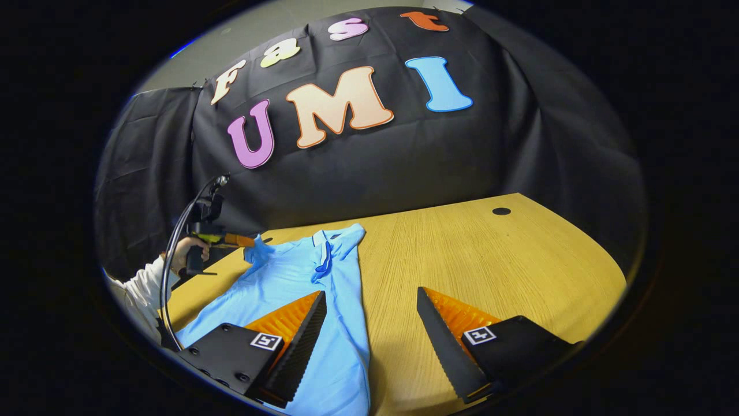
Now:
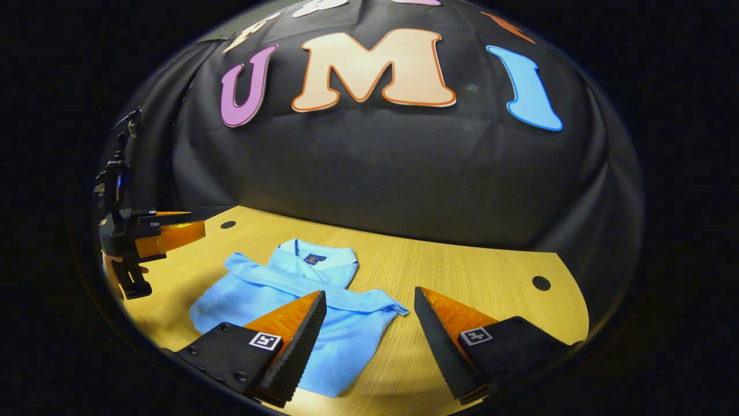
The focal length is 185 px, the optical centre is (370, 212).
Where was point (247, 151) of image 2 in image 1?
[270, 182]
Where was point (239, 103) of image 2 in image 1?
[253, 149]
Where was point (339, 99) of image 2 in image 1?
[326, 135]
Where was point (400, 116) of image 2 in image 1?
[365, 136]
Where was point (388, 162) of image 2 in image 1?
[367, 166]
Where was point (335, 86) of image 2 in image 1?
[321, 127]
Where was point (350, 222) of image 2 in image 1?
[356, 214]
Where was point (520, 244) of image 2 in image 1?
[483, 195]
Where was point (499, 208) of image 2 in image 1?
[450, 174]
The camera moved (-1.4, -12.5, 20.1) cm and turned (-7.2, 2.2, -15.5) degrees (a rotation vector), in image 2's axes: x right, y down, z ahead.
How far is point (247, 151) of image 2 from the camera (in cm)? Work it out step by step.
In image 1: (270, 182)
Lens distortion: too large to triangulate
Estimated depth ≈ 41.9 cm
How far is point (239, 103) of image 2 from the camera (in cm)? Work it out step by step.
In image 1: (253, 149)
Lens distortion: too large to triangulate
Estimated depth ≈ 33.9 cm
